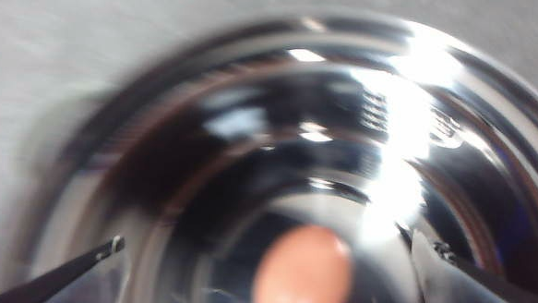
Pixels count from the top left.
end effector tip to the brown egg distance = 6.9cm
